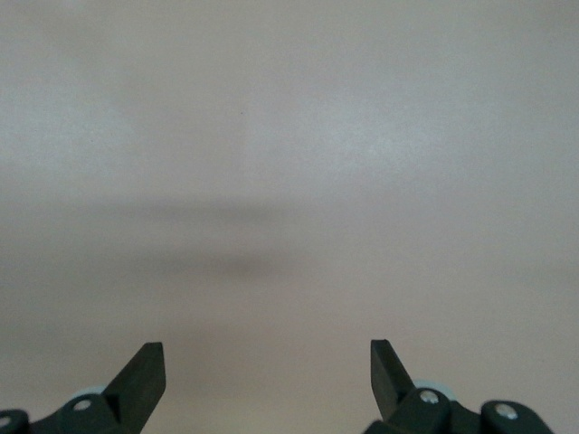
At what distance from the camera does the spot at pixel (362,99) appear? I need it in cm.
~53.4 cm.

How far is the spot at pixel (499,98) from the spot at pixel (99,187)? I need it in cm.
~64.5 cm.

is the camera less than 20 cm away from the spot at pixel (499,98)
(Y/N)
N.

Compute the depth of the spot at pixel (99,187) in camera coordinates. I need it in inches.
~22.5 in.

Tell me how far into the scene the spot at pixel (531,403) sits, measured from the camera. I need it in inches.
~23.3 in.

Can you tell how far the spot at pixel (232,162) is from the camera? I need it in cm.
~55.6 cm.

